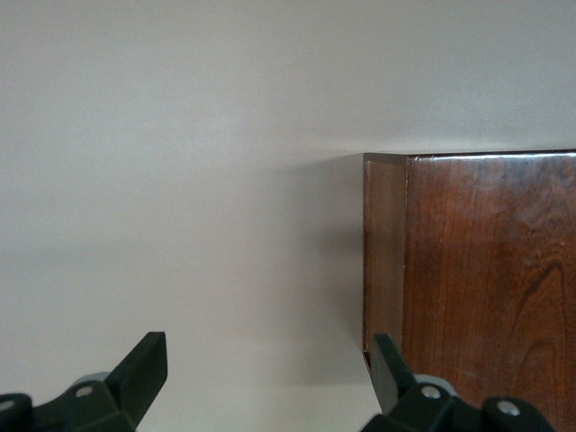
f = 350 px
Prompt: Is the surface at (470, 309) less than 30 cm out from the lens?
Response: nope

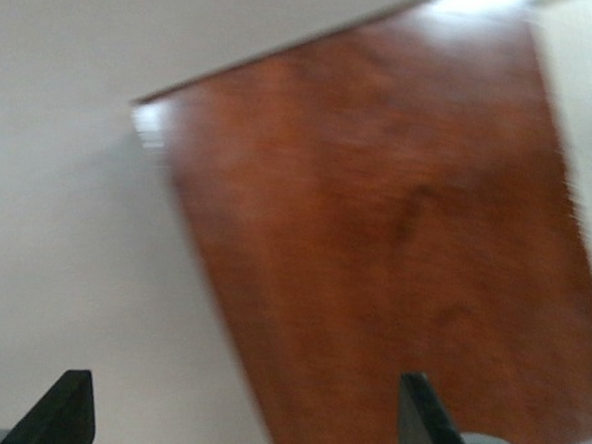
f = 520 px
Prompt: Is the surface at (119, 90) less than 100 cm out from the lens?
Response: yep

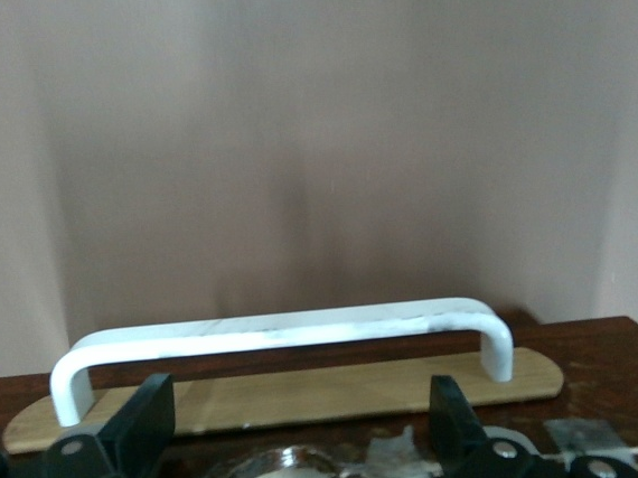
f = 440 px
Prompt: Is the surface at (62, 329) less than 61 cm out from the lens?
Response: yep

